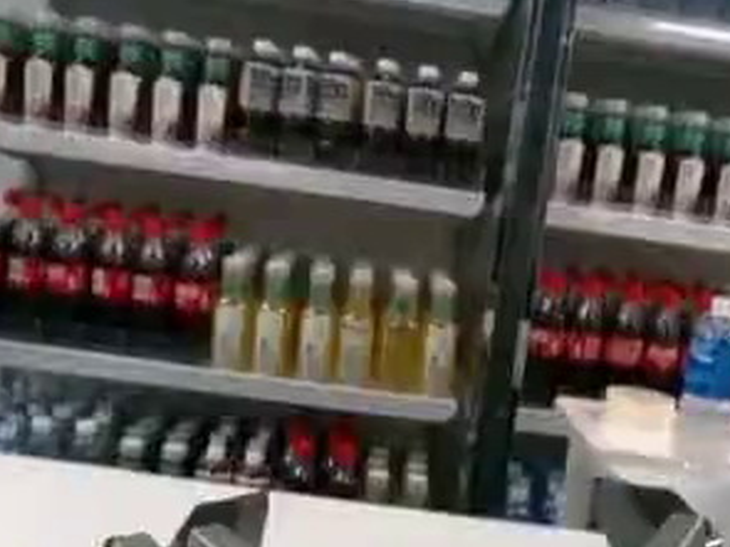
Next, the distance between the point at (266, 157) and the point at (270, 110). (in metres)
About 0.079 metres.

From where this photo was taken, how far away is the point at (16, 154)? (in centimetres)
About 165.2 centimetres.

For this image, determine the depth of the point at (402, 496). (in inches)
About 55.3 inches.

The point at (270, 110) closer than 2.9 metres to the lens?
Yes.

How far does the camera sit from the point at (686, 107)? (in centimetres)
About 163.2 centimetres.

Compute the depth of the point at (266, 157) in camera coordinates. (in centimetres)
About 143.4 centimetres.

